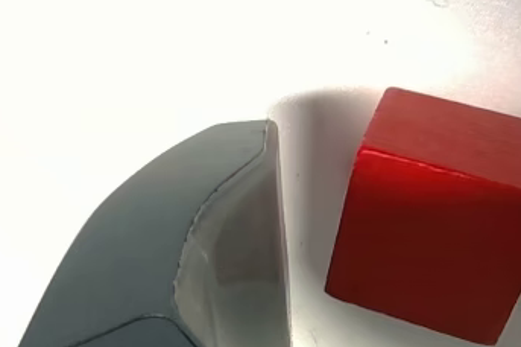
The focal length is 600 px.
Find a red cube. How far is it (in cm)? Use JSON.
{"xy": [444, 213], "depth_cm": 11.8}
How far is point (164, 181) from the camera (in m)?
0.100
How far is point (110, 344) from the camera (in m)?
0.072
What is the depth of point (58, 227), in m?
0.214
